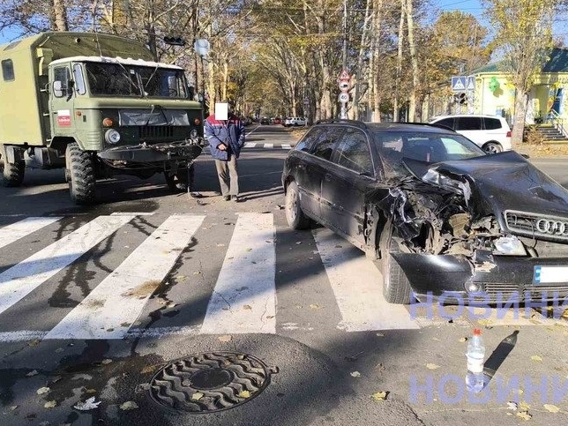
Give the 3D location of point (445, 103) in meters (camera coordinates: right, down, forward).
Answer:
(16.76, -11.32, 50.70)

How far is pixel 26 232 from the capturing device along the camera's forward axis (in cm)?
771

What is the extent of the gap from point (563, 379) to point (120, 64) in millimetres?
9117

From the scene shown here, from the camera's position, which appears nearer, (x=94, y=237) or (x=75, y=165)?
(x=94, y=237)

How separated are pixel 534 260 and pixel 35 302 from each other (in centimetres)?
449

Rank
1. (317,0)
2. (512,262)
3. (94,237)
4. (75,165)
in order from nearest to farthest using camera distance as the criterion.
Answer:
1. (512,262)
2. (94,237)
3. (75,165)
4. (317,0)

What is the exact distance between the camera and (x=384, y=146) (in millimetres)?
5491

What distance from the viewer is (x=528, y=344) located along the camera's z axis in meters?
3.91

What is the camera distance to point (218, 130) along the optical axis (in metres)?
9.61

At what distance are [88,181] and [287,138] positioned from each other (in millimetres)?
26719

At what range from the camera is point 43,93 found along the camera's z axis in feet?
34.0

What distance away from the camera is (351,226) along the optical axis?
17.9 feet

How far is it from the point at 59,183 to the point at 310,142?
832 centimetres

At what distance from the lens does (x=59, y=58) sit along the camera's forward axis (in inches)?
408

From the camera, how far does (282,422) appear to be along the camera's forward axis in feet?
9.79

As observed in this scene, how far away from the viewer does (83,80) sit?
9291mm

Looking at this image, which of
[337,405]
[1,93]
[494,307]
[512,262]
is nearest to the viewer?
[337,405]

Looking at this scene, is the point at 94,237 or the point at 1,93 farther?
the point at 1,93

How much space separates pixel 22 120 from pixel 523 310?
413 inches

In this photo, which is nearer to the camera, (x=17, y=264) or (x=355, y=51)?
(x=17, y=264)

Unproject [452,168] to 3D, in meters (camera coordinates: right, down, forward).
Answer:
(1.61, -0.42, 4.69)

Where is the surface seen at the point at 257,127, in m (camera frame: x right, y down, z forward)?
(-3.64, -11.68, 68.14)

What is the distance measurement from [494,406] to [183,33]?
27099mm
